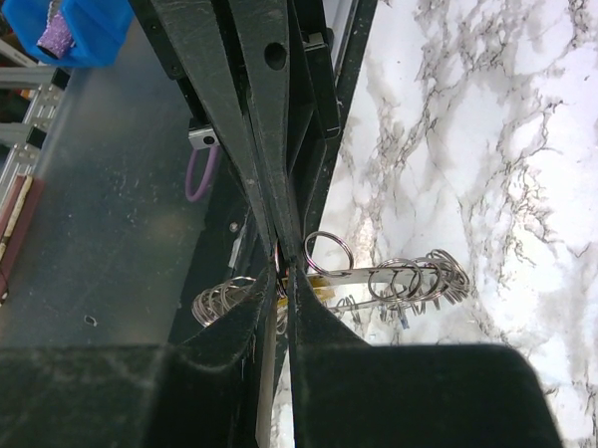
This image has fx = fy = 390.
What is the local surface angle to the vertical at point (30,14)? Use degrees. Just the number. 17
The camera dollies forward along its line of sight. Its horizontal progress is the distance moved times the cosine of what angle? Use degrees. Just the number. 63
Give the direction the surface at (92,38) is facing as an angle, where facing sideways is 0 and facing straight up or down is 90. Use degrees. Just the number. 8
